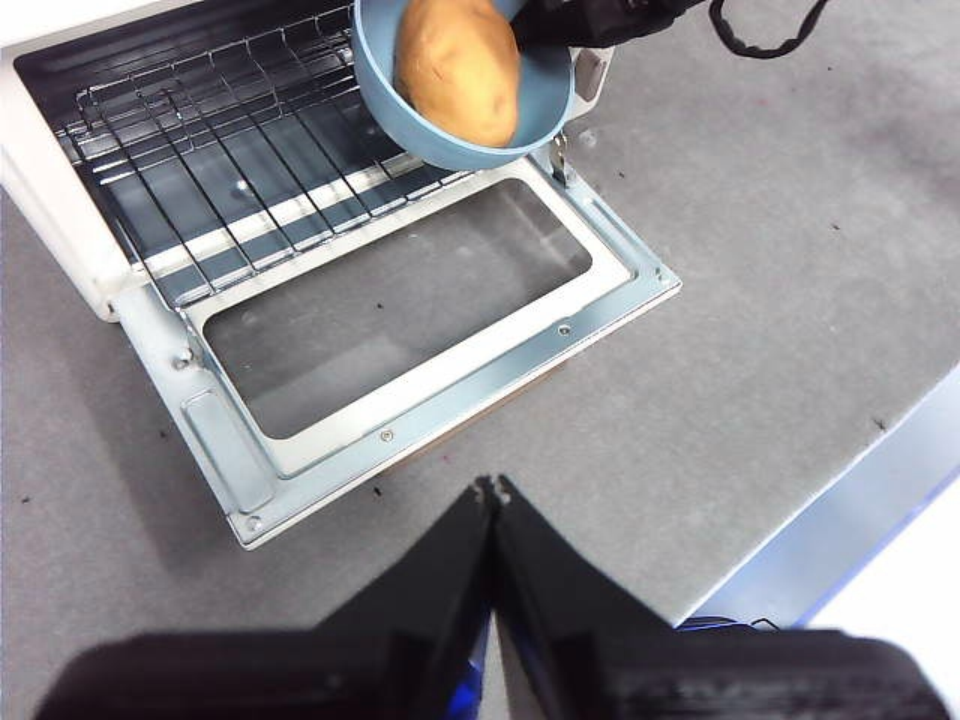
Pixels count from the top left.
Query: quick check: the potato at 458,68 left or right of the tool tip
Result: left
Query: you're the gripper. is the blue bowl at 452,143 less than 10cm from your fingertips? Yes or no?
Result: no
Query: Tell me how far into the scene the oven at 60,197 sits, measured from the camera.
Result: 30.2cm
